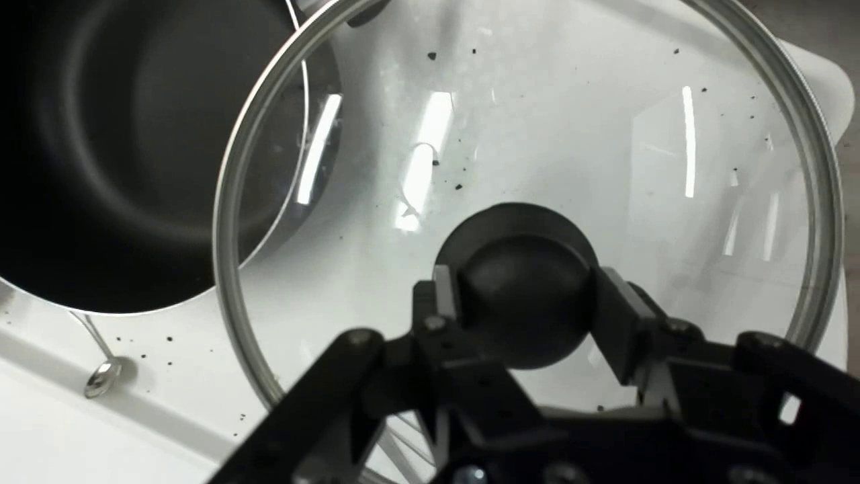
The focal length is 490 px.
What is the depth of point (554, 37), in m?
0.32
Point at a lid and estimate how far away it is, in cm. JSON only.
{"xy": [619, 111], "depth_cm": 32.9}
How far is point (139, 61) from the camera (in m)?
0.36
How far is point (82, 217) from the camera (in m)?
0.36
